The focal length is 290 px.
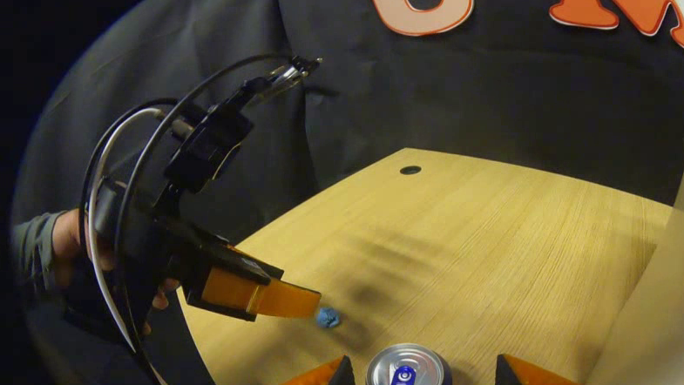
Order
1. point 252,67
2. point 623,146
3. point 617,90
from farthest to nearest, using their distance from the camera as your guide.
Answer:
point 252,67, point 623,146, point 617,90

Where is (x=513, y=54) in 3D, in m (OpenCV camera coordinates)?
(0.306, -0.344, 0.427)

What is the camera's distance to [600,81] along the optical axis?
30.7cm

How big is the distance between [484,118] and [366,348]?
0.565 meters

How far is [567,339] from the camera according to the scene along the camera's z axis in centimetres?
17.5

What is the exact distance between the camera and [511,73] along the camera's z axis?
1.499ft

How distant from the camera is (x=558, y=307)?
0.215 m

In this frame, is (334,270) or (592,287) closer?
(592,287)

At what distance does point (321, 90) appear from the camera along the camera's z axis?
777 millimetres

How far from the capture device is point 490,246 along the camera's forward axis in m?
0.341

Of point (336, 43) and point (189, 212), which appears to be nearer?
point (336, 43)

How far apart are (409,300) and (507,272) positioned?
0.132 m

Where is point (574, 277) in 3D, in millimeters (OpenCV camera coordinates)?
(281, 109, 240)

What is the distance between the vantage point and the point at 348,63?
687 mm

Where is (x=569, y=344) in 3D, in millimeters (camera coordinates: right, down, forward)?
(220, 167, 169)

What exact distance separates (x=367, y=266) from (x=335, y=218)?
160 mm

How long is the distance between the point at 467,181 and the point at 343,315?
0.377 metres

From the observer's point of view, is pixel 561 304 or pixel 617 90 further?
pixel 617 90

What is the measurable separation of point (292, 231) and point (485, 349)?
16.02 inches

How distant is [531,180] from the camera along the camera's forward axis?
46.2 centimetres

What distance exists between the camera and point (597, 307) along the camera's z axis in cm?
18.8

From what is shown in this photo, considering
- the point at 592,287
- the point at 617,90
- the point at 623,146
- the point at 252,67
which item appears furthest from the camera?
the point at 252,67

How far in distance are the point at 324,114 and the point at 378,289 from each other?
624 mm
